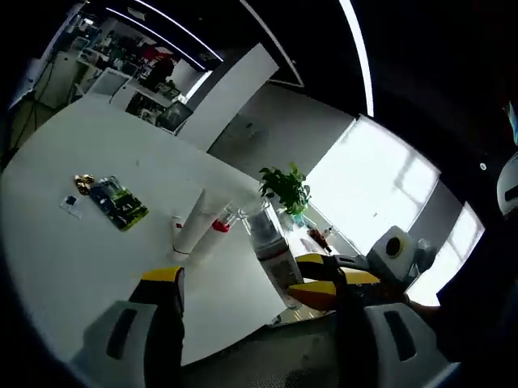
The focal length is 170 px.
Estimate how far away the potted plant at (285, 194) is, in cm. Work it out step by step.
Real size ≈ 30.7 cm
Endpoints: (281, 171), (289, 214)
Size in the image = √((289 - 281)² + (214 - 171)²) = 44 px
Depth = focal length · real size / size in the image = 170 · 30.7 / 44 = 118.6 cm
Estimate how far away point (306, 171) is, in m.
2.69
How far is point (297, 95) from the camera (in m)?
3.16
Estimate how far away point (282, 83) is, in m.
3.46
